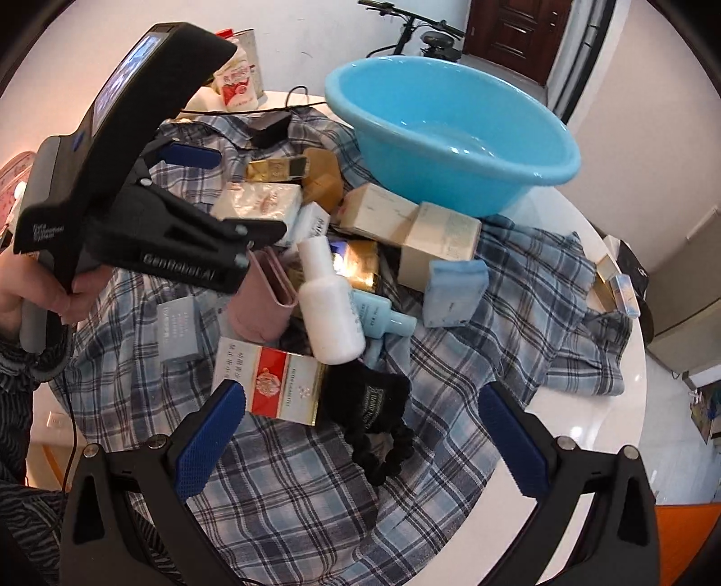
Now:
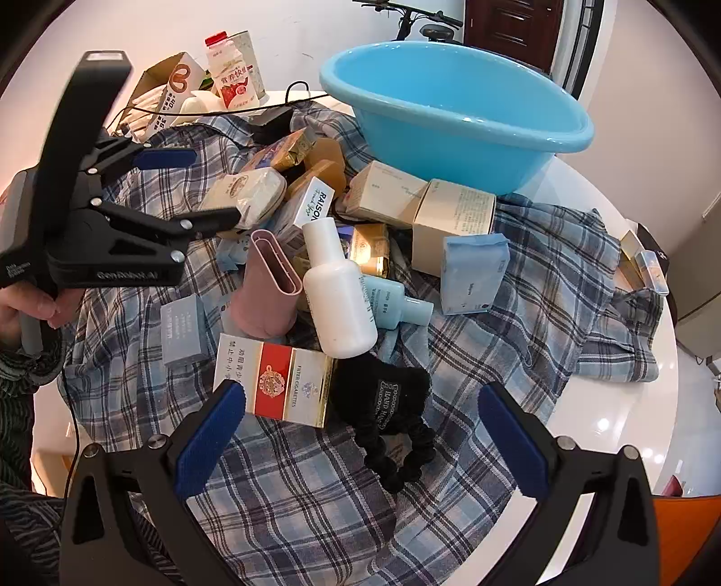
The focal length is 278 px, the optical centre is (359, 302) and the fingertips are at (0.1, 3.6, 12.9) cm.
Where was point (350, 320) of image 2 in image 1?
[341, 331]
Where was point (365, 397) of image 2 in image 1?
[353, 399]
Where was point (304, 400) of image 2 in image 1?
[297, 401]
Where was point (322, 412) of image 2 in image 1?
[313, 412]
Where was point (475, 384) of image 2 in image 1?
[450, 391]
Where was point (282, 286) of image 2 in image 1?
[279, 297]
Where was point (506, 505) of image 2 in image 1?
[477, 501]
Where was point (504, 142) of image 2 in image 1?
[493, 175]
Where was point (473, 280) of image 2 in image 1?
[454, 300]
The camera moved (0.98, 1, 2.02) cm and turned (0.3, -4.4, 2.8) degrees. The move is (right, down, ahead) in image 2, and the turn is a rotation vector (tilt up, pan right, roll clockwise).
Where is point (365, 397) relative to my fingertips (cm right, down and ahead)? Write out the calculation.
Same point in image 1: (353, 399)
Lens distortion: small
Without the rotation = (353, 399) rotated by (-0.3, 4.4, -2.8) degrees = (379, 400)
Parallax in x = 379 − 365 = 14 px
Pixels from centre = 379 − 359 = 20 px
Depth = (focal length × move right − pixels from centre × move ahead) / parallax = (278 × 0.98 − 20 × 2.02) / 14 = (272.44 − 40.4) / 14 = 232.04 / 14 = 16.6 cm
Right of the camera ≈ 0.3 cm
Down from the camera ≈ 5.9 cm
Offset = (right, down, depth) − fingertips = (0.3, 5.9, 16.6) − (0.1, 3.6, 12.9) = (0.2, 2.3, 3.7) cm
Is that point where the fingertips would close? no
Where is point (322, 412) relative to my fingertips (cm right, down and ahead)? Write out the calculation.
Same point in image 1: (313, 412)
Lens distortion: small
Without the rotation = (313, 412) rotated by (-0.3, 4.4, -2.8) degrees = (340, 414)
Parallax in x = 340 − 322 = 18 px
Pixels from centre = 340 − 359 = -19 px
Depth = (focal length × move right − pixels from centre × move ahead) / parallax = (278 × 0.98 − (-19) × 2.02) / 18 = (272.44 − (-38.38)) / 18 = 310.82 / 18 = 17.3 cm
Right of the camera ≈ -2.4 cm
Down from the camera ≈ 7.3 cm
Offset = (right, down, depth) − fingertips = (-2.4, 7.3, 17.3) − (0.1, 3.6, 12.9) = (-2.5, 3.7, 4.4) cm
Is that point where the fingertips would close? no
